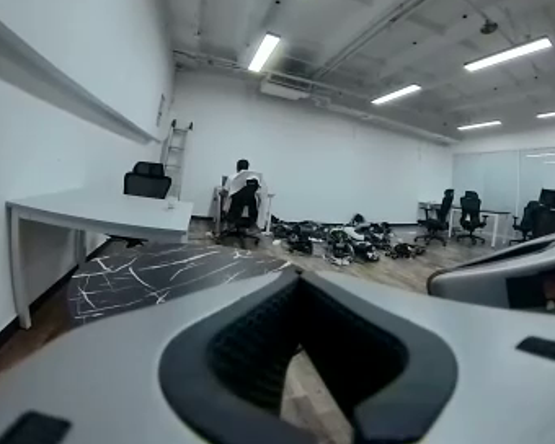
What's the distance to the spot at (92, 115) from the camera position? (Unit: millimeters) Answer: Approximately 1680 millimeters.
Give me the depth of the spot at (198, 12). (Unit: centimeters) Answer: Approximately 223.9 centimeters.
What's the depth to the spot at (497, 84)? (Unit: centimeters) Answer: Approximately 371.9 centimeters.
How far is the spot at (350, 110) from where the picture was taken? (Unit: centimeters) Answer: Approximately 498.4 centimeters.
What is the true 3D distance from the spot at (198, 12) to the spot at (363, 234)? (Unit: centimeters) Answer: Approximately 454.1 centimeters.
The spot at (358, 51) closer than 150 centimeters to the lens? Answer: No.
